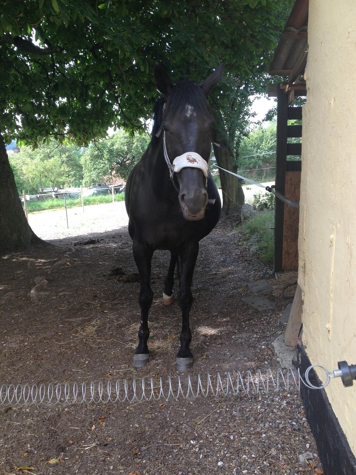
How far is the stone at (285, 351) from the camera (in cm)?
316.8
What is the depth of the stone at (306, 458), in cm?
217.6
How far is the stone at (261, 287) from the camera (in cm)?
496.9
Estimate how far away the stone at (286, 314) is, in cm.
385.0
